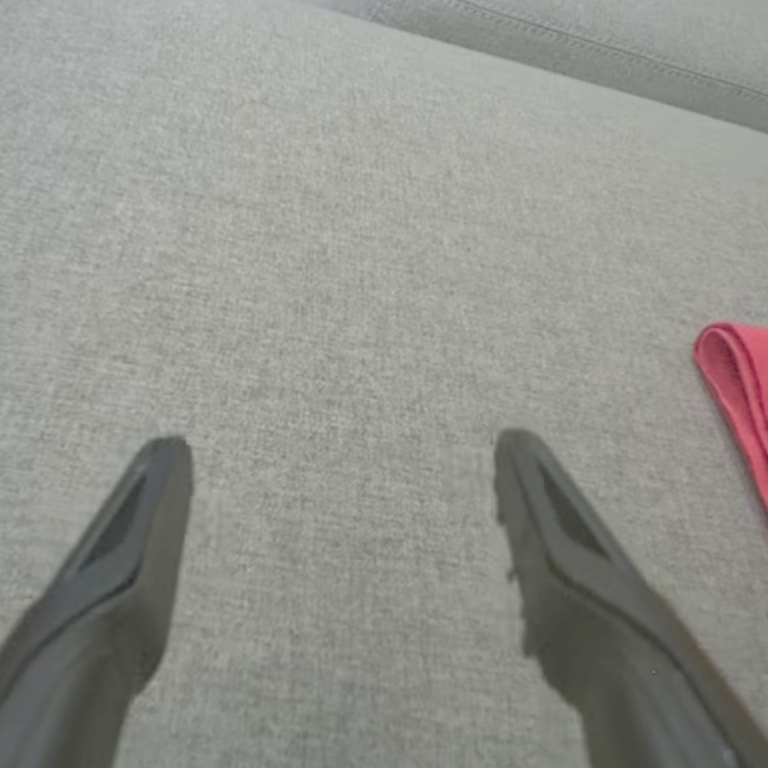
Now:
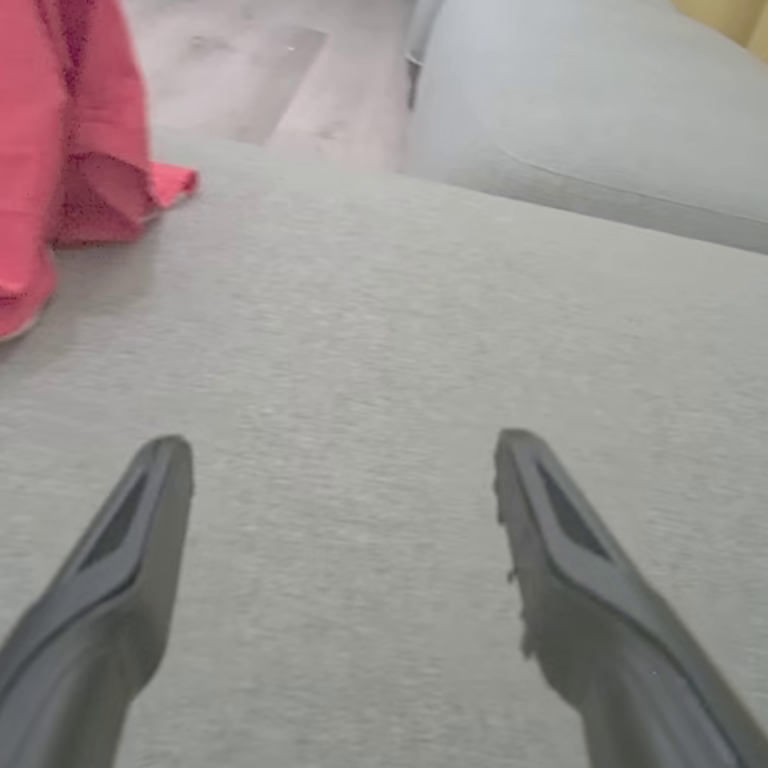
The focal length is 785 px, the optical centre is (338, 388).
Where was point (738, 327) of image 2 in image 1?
[673, 219]
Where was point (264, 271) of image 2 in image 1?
out of view
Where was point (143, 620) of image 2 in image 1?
on the gripper
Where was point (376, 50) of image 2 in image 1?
out of view
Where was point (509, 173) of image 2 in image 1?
out of view
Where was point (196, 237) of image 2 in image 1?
out of view
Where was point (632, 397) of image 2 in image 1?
[530, 332]
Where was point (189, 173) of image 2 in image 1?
out of view
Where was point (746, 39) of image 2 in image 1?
out of view
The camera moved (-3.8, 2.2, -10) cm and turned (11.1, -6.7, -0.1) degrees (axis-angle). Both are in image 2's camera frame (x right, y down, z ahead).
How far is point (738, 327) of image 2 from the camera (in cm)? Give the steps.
In image 1: (673, 219)
Lens distortion: small
Without the rotation = (673, 219) rotated by (-11.1, 6.7, 0.1) degrees = (779, 369)
Parallax in y = 369 - 327 = 42 px
Pixels from centre = 369 - 388 = -19 px
Depth = (focal length * move down - pixels from centre * move ahead) / parallax = (785 * 2.2 - (-19) * (-10)) / 42 = (1727 - 190) / 42 = 1537 / 42 = 36.6 cm
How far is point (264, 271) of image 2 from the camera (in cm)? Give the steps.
In image 1: out of view, so can't triangulate
Depth ~ 34.0 cm
